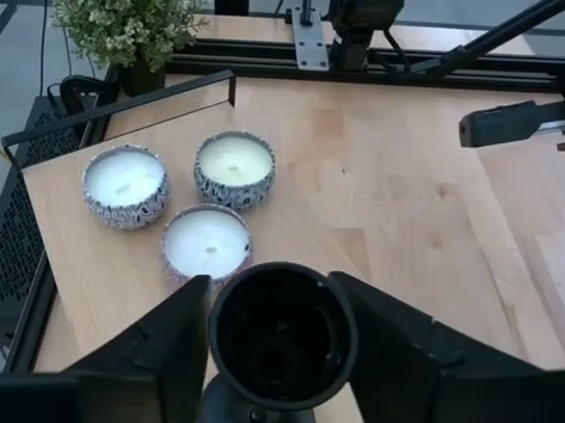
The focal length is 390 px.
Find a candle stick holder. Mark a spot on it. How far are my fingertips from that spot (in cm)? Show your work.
Where the fingertips would meet: at (265, 286), depth ≈ 11.0 cm
Candle stick holder: at (124, 178), depth ≈ 27.9 cm
Ahead = object depth - fingertip depth = 27.9 - 11.0 = 16.9 cm
Right of the fingertips ≈ -8.6 cm
Down from the fingertips ≈ -4.8 cm
Straight-line distance = √(ahead² + right² + down²) = √(16.9² + (-8.6)² + (-4.8)²) = 19.6 cm
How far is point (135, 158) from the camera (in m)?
0.289
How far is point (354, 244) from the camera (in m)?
0.461
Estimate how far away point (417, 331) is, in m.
0.069
